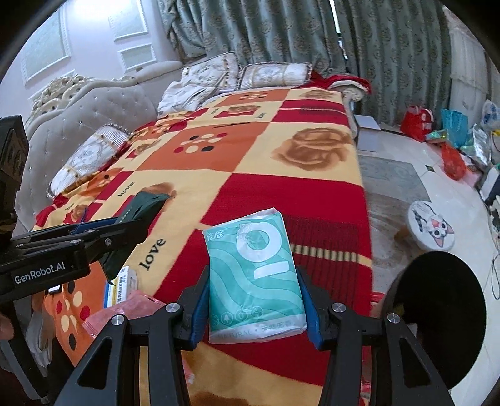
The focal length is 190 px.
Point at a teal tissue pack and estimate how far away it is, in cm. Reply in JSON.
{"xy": [256, 298], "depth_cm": 8.9}
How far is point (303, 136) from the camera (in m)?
0.400
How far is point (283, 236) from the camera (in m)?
0.109
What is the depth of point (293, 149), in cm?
36.9
